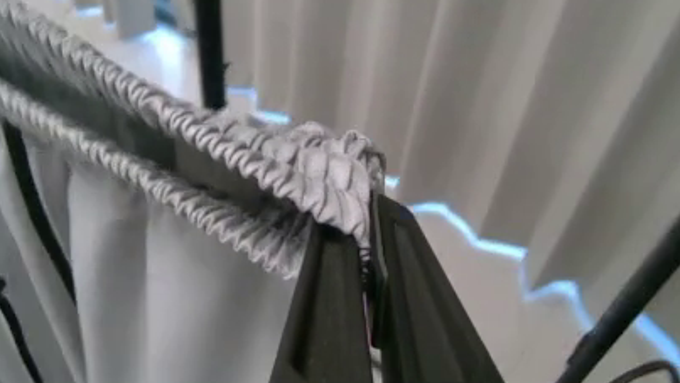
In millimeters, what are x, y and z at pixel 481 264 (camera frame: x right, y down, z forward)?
(371, 194, 1452)

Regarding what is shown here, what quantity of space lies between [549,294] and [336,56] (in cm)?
84.8

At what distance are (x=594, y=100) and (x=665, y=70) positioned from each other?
0.15 metres

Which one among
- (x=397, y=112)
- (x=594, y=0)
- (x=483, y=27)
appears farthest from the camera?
(x=397, y=112)

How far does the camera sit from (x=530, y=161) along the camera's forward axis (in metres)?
1.30

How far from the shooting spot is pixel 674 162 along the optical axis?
1.09 m

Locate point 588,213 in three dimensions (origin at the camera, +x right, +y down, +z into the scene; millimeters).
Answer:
(545, 50, 1227)

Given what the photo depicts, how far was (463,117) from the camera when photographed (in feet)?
4.50

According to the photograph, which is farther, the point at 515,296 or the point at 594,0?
the point at 515,296

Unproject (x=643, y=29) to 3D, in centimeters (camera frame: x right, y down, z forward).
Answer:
(54.3, -28.9, 102.0)

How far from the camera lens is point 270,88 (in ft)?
5.85

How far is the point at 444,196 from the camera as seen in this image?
1532mm

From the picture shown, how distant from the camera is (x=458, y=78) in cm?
131.8

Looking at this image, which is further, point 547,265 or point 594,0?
point 547,265

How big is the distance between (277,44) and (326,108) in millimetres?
246

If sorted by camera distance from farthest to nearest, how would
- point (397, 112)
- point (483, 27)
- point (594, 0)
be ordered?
point (397, 112) > point (483, 27) > point (594, 0)

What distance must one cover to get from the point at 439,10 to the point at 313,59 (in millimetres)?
441

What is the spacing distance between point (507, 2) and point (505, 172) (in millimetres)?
390

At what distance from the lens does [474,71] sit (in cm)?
129.3

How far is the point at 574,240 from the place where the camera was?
1.28 meters

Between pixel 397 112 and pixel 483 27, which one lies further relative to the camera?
pixel 397 112

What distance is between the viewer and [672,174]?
1095mm

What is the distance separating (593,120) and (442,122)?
1.171ft
